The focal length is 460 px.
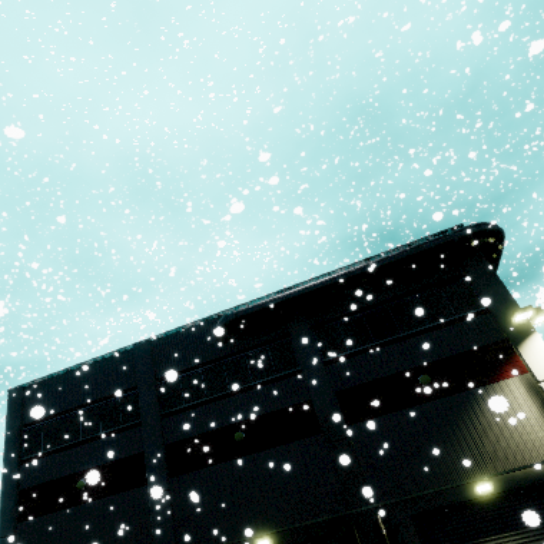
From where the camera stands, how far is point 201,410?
68.2 ft

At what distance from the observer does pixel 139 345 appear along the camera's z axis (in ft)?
76.0

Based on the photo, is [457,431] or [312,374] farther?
[312,374]

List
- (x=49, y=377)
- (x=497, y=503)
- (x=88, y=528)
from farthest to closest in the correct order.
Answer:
(x=49, y=377) > (x=88, y=528) > (x=497, y=503)

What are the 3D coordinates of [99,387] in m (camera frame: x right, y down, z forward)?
(-9.05, 6.19, 22.67)

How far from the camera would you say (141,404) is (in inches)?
842

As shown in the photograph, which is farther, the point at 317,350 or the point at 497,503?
the point at 317,350

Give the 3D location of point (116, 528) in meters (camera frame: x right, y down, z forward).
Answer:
(-6.78, 11.32, 18.80)

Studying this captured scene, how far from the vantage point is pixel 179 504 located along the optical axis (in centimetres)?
1878

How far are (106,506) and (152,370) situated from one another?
6.40 m

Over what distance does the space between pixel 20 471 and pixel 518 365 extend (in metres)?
22.9

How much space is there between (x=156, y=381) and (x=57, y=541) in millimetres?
8236

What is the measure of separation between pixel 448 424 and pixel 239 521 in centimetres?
892

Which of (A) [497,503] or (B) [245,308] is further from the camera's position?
(B) [245,308]

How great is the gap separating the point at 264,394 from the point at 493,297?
33.9 ft

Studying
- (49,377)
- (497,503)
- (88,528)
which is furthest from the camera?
(49,377)

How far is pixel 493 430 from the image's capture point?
1790cm

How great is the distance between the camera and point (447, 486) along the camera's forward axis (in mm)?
17003

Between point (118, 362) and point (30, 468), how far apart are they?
669cm

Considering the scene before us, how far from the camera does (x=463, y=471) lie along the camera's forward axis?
57.0ft

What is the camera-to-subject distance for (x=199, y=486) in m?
19.0

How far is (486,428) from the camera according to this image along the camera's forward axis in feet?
58.9

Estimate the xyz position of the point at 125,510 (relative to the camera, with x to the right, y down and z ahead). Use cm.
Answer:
(-650, 1065, 1913)
